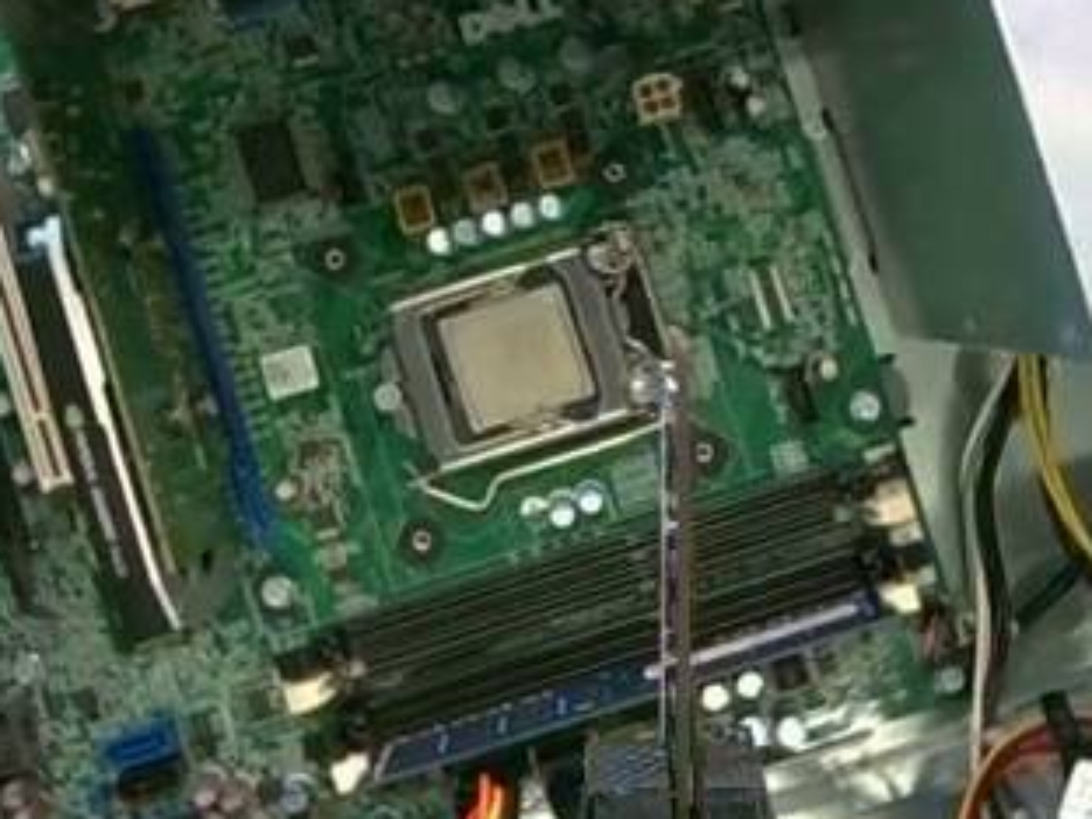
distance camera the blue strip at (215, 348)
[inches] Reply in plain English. In this image, the depth of the blue strip at (215, 348) is roughly 13.6 in.
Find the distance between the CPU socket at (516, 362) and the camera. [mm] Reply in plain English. In this image, the depth of the CPU socket at (516, 362) is roughly 350 mm.
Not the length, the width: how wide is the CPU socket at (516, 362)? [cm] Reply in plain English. The width across the CPU socket at (516, 362) works out to 4.7 cm.
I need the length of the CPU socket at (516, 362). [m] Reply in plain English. Taking its longest dimension, the CPU socket at (516, 362) measures about 0.066 m.
